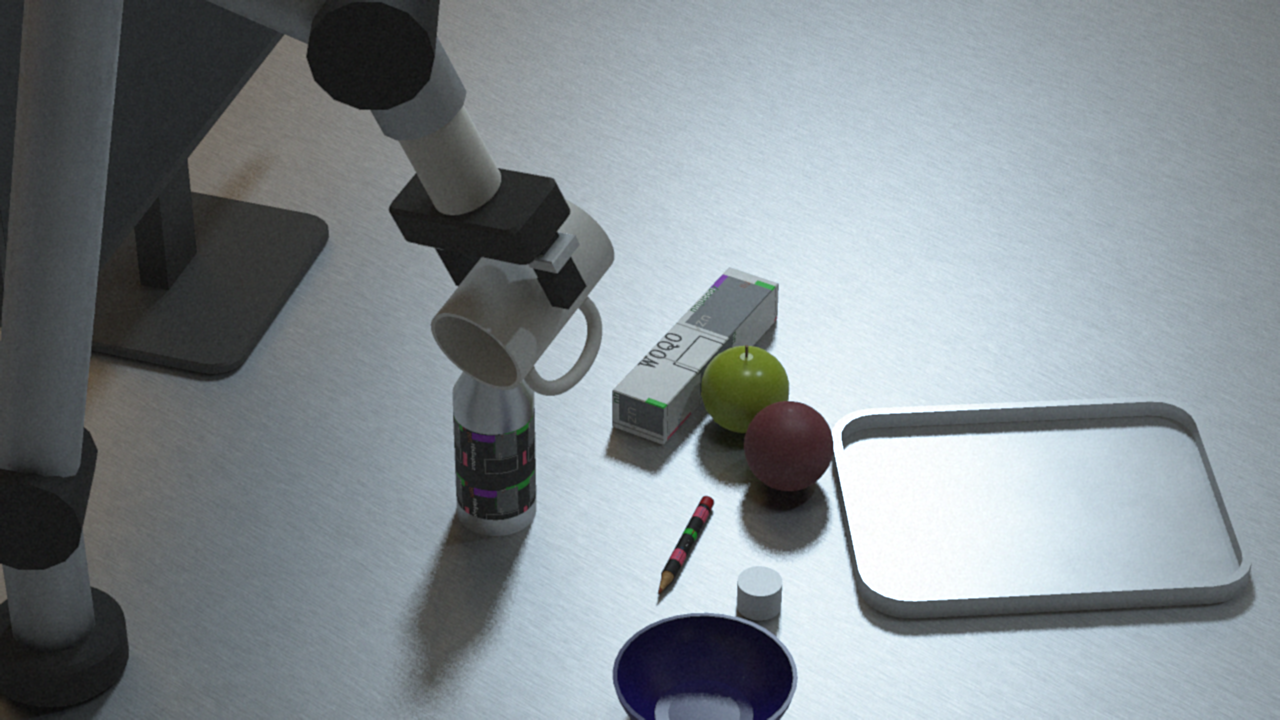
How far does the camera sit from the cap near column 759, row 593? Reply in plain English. The cap near column 759, row 593 has a depth from the camera of 2.20 m.
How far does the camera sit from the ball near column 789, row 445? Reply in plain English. The ball near column 789, row 445 has a depth from the camera of 2.28 m.
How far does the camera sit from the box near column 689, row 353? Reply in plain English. The box near column 689, row 353 has a depth from the camera of 2.40 m.
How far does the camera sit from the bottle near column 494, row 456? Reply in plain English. The bottle near column 494, row 456 has a depth from the camera of 2.23 m.
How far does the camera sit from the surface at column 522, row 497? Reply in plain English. The surface at column 522, row 497 has a depth from the camera of 2.27 m.
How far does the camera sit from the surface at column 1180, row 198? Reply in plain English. The surface at column 1180, row 198 has a depth from the camera of 2.63 m.
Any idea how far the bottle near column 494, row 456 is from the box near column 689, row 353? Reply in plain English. A straight line from the bottle near column 494, row 456 to the box near column 689, row 353 would be 0.23 m long.
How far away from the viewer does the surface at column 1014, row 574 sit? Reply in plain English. Measured from the camera, the surface at column 1014, row 574 is 2.24 m away.
